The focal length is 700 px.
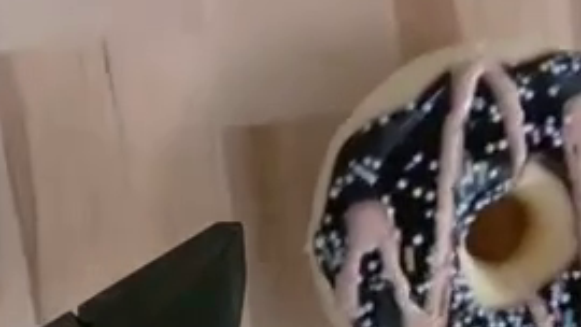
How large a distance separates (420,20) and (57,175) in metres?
0.089

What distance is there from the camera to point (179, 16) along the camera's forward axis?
0.517ft

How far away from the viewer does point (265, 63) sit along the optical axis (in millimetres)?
160

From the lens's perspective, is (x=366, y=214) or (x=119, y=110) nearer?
(x=366, y=214)

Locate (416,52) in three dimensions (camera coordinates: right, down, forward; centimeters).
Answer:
(3.0, -2.6, 16.2)

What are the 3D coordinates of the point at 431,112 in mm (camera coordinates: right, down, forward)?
(28, -10, 135)

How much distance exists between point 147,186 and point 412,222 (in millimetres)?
61

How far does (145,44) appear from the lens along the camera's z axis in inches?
6.21

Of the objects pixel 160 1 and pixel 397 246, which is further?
pixel 160 1

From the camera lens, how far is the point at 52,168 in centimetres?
15.9

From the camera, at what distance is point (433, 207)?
136 millimetres

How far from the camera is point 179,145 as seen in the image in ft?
0.527

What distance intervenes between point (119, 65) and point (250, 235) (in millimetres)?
48

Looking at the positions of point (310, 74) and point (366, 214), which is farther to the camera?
point (310, 74)

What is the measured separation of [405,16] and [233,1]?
40 millimetres

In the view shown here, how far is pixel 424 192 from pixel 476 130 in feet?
0.052

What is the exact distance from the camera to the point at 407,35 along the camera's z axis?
161 millimetres

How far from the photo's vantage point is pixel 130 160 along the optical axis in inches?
6.31

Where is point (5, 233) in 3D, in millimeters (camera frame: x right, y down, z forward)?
(-61, 15, 160)

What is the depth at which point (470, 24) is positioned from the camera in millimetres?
162
